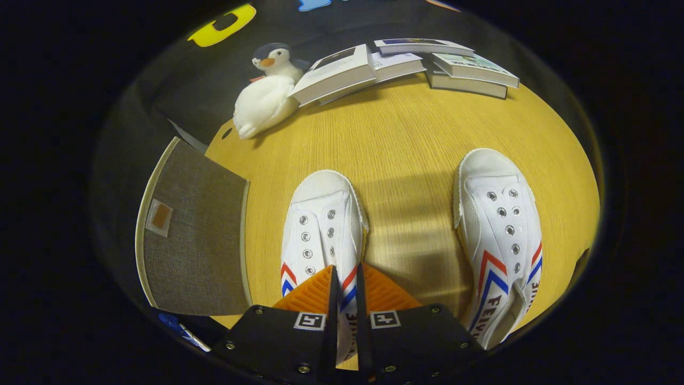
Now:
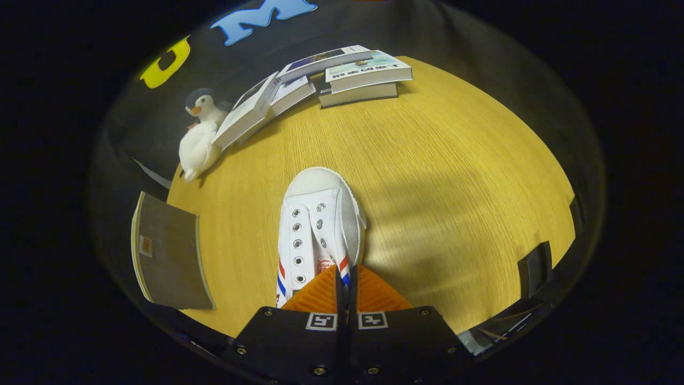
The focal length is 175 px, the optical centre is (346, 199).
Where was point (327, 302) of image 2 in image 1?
on the gripper
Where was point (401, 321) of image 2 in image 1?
on the gripper
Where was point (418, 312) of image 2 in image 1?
on the gripper
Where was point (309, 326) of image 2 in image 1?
on the gripper
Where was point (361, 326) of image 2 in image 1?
on the gripper
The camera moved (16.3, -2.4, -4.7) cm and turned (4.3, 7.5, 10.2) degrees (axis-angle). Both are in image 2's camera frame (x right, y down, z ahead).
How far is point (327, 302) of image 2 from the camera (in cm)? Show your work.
In image 1: it moves with the camera, so can't triangulate
Depth by eye ≈ 8.9 cm
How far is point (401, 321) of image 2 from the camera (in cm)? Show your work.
In image 1: it moves with the camera, so can't triangulate
Depth by eye ≈ 6.2 cm
